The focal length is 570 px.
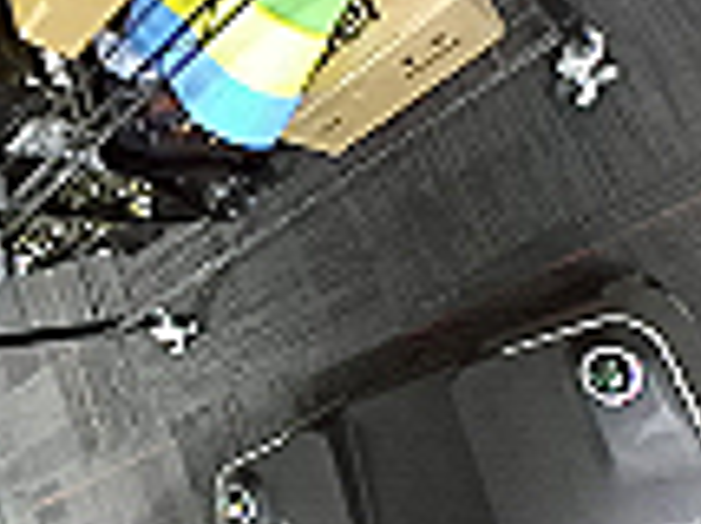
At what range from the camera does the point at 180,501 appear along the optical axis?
4.196ft

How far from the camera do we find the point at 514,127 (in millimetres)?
880

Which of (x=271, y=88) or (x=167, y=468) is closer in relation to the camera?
(x=271, y=88)

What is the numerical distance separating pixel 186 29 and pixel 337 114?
0.297 m

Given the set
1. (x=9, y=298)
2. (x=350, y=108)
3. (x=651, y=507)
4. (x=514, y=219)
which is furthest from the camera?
(x=9, y=298)

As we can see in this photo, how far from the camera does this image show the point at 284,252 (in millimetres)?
1119

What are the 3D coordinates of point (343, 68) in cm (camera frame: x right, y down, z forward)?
(-0.6, -21.3, 63.8)

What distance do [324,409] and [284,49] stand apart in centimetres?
65.6

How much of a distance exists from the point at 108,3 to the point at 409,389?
530mm

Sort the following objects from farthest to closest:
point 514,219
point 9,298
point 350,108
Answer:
point 9,298
point 514,219
point 350,108

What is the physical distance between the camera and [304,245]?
1.093 meters

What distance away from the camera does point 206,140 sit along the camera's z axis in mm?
735

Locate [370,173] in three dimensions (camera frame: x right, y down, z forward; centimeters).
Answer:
(3.6, -15.6, 101.7)

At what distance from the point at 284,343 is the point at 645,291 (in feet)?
2.235

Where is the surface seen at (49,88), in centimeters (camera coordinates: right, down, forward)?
(-27.5, -15.9, 54.1)

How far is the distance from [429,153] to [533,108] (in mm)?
182

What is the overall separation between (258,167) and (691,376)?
2.019 ft

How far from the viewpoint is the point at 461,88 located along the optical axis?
92.0cm

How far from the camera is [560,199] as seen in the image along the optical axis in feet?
2.772

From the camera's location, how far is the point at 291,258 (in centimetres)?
111.1

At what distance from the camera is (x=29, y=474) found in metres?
1.589

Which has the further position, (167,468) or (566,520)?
(167,468)

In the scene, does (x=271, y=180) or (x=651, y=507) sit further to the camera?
(x=271, y=180)
